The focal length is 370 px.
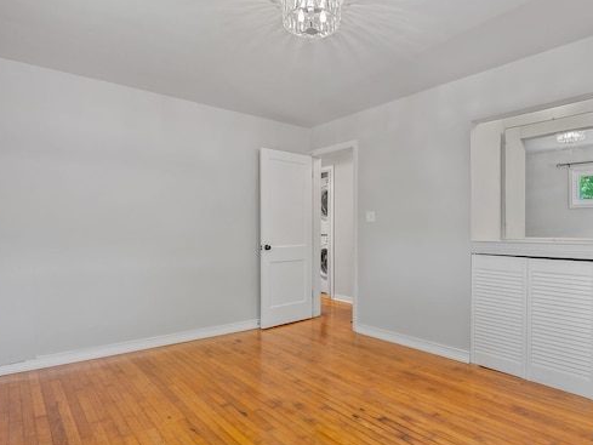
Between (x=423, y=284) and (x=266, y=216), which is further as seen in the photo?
(x=266, y=216)

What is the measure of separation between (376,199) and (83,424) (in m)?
3.09

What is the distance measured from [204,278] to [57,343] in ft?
4.46

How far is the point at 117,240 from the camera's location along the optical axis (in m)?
3.61

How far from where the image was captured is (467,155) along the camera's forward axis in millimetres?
3117

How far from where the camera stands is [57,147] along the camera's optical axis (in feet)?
11.1

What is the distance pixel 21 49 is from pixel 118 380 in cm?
259

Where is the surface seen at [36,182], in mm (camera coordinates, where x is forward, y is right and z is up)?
(3290, -2124, 323)

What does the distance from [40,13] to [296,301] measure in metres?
3.51

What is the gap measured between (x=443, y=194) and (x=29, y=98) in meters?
3.60

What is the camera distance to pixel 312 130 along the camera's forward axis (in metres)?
4.96

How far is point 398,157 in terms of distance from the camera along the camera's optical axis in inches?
147

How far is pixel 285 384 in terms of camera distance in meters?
2.73

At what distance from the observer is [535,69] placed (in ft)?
8.87

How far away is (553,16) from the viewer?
2.19 meters

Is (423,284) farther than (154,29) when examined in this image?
Yes

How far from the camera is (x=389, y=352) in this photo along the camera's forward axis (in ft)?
11.2

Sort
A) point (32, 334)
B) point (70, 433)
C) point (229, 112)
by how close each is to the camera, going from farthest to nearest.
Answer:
point (229, 112) > point (32, 334) > point (70, 433)

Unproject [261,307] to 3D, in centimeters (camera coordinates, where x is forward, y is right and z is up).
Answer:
(435, -39, -100)

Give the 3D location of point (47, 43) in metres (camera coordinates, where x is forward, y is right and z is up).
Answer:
(2.89, -1.77, 1.28)

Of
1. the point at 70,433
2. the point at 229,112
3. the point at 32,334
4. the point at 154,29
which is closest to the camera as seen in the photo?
the point at 70,433

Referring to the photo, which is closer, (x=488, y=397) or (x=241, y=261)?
(x=488, y=397)

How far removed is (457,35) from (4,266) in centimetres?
385
